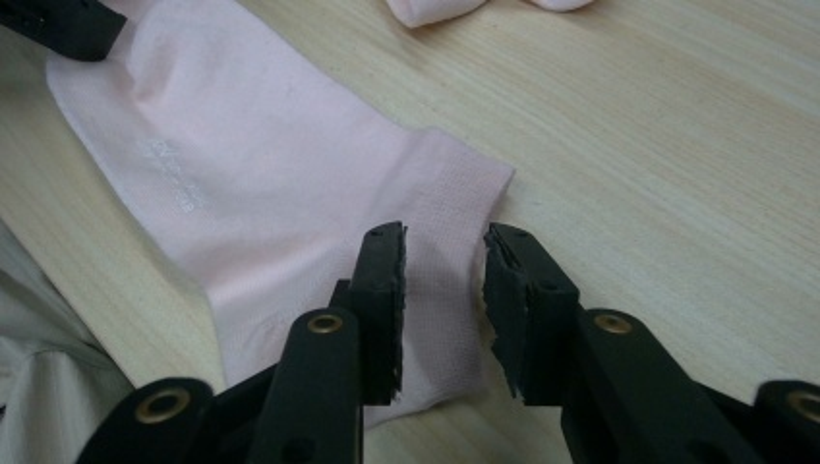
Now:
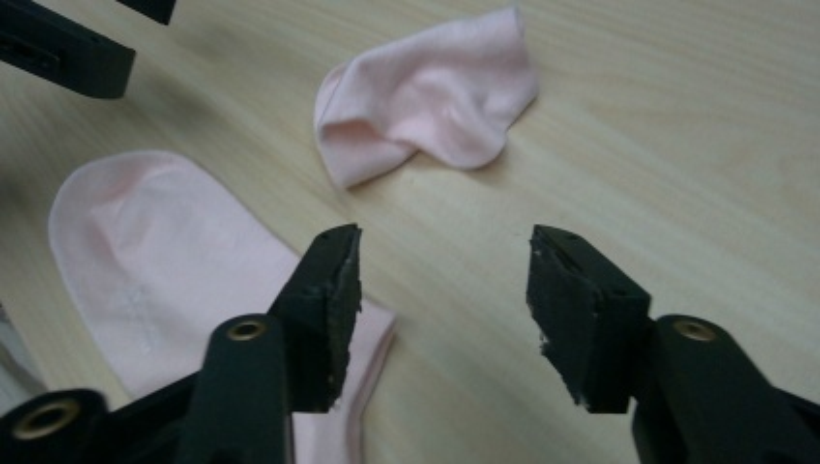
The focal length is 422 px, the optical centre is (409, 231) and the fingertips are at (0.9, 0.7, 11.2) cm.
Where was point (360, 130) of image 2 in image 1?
out of view
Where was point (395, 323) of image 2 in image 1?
[511, 180]
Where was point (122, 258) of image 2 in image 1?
[142, 104]
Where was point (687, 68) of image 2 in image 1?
out of view
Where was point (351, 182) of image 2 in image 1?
[426, 18]
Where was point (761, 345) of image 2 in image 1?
out of view
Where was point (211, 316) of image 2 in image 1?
[264, 173]
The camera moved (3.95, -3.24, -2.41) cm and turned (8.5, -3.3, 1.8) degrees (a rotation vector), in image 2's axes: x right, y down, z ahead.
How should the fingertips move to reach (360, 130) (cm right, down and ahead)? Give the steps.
In image 1: out of view, so can't triangulate
Estimated depth ~ 17.5 cm
Right of the camera = (x - centre x) * depth / focal length = (360 - 409) * 17.5 / 422 = -2.0 cm
Down from the camera = (y - centre y) * depth / focal length = (130 - 231) * 17.5 / 422 = -4.2 cm
Offset = (right, down, depth) - fingertips = (-2.0, -4.2, 17.5) - (0.9, 0.7, 11.2) = (-2.9, -4.9, 6.3) cm
Between the fingers? no
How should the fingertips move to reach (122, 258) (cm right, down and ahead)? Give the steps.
In image 1: (142, 104)
Lens distortion: small
With the camera's turn undone = (142, 104) rotated by (-8.5, 3.3, -1.8) degrees = (180, 180)
Parallax in y = 180 - 258 = -78 px
Pixels from centre = 180 - 231 = -51 px
Depth = (focal length * move down - pixels from centre * move ahead) / parallax = (422 * (-3.24) - (-51) * (-2.41)) / (-78) = (-1367.28 - 122.91) / (-78) = -1490.19 / (-78) = 19.1 cm
Right of the camera = (x - centre x) * depth / focal length = (122 - 409) * 19.1 / 422 = -13.0 cm
Down from the camera = (y - centre y) * depth / focal length = (258 - 231) * 19.1 / 422 = 1.2 cm
Offset = (right, down, depth) - fingertips = (-13.0, 1.2, 19.1) - (0.9, 0.7, 11.2) = (-13.9, 0.5, 7.9) cm
Between the fingers? no
